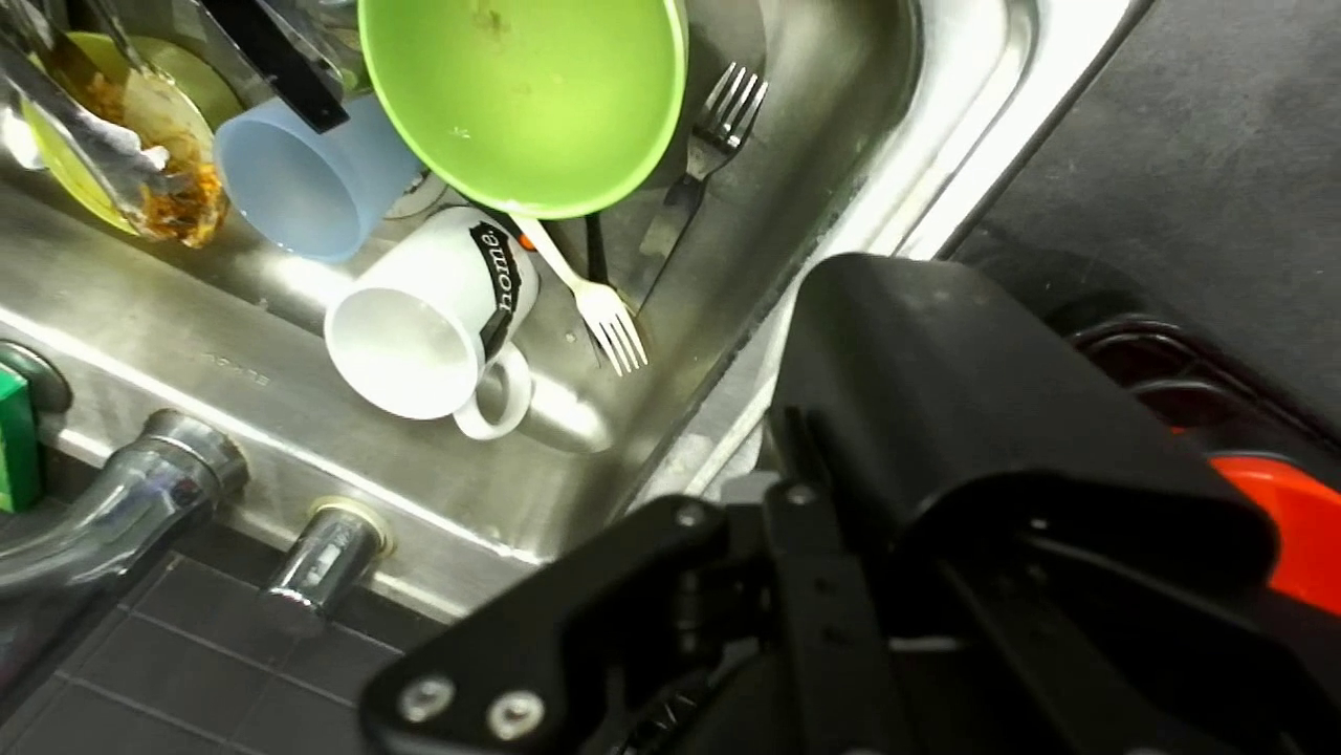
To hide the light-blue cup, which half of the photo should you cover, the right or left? left
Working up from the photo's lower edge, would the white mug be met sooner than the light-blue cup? yes
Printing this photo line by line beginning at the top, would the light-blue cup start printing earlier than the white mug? yes
